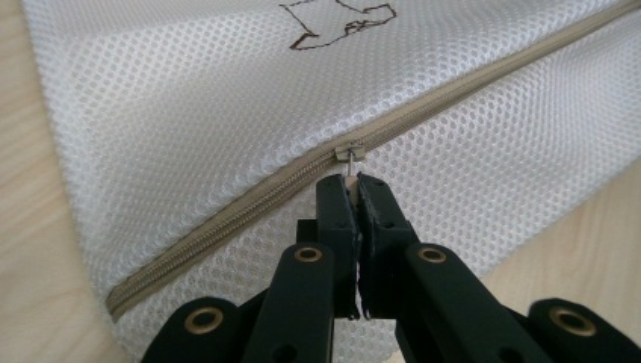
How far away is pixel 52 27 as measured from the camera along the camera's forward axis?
0.491ft

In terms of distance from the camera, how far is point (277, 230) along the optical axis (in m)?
0.100

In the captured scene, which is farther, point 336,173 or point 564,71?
point 564,71

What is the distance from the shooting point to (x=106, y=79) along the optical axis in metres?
0.138

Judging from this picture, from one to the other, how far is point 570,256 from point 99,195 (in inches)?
8.52

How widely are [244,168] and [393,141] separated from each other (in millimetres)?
49

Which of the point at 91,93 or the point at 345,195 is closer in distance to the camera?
the point at 345,195

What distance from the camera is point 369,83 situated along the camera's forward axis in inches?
4.51

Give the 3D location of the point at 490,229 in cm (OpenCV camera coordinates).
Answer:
(6.6, 1.8, 12.6)

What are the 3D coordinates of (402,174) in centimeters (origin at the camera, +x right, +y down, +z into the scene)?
(2.8, -0.2, 11.0)

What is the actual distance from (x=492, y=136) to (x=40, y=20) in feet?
0.689

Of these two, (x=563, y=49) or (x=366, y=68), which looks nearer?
(x=366, y=68)

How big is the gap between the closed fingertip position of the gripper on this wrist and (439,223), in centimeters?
3.4

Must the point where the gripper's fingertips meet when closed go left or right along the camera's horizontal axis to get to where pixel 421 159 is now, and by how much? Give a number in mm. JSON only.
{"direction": "right", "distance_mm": 25}

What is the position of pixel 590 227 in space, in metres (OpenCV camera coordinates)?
(0.150, 0.025, 0.181)

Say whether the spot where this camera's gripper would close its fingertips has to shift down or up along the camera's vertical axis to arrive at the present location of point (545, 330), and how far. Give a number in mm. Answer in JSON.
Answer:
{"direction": "down", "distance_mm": 18}

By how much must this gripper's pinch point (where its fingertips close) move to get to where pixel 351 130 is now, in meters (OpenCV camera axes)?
(0.000, -0.023, -0.014)

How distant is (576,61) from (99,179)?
0.213 meters

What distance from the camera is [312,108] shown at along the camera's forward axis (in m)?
0.113

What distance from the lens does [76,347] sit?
0.358 feet

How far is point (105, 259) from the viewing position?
0.096 metres

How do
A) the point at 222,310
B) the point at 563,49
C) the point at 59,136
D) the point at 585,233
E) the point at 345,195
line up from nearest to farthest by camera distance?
the point at 222,310 → the point at 345,195 → the point at 59,136 → the point at 563,49 → the point at 585,233

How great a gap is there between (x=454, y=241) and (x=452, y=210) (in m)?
0.011

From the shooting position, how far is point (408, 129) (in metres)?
0.109

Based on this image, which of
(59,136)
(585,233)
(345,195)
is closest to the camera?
(345,195)

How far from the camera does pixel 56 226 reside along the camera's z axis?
12.4 centimetres

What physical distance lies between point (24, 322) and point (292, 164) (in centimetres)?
10.5
